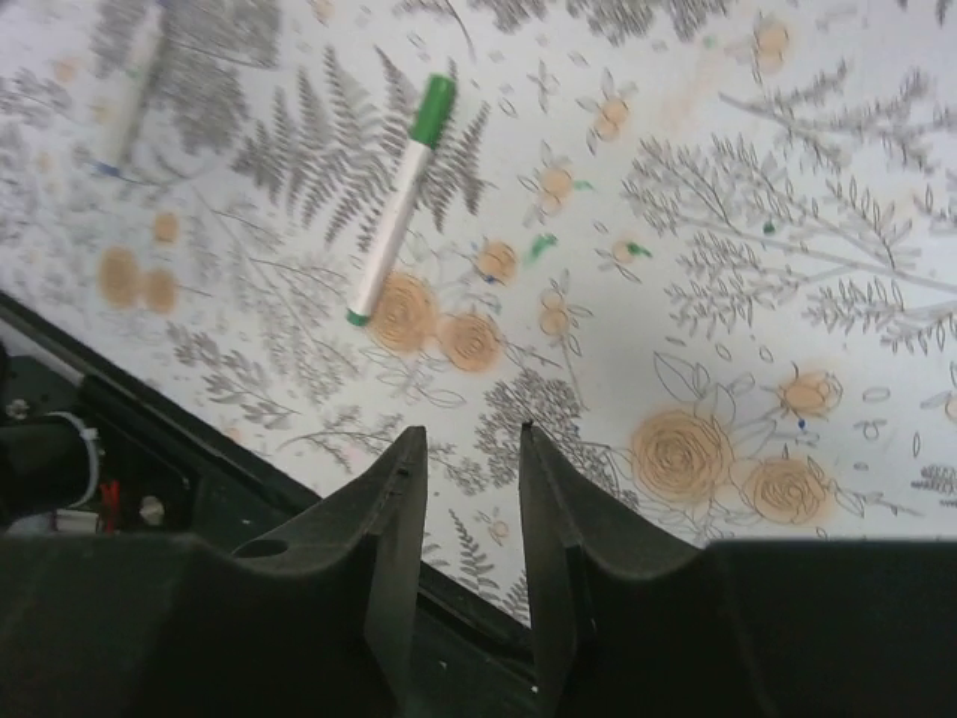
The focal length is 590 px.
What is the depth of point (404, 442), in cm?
13.0
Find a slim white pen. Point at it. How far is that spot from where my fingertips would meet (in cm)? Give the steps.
Where the fingertips would meet: at (473, 441), depth ≈ 14.9 cm
Slim white pen: at (440, 93), depth ≈ 26.7 cm
Forward = object depth - fingertip depth = 26.7 - 14.9 = 11.8 cm
Right of the fingertips ≈ -1.6 cm
Down from the fingertips ≈ -14.3 cm
Total distance = sqrt(forward^2 + right^2 + down^2) = sqrt(11.8^2 + (-1.6)^2 + (-14.3)^2) = 18.6 cm
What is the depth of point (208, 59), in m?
0.33
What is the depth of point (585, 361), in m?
0.26
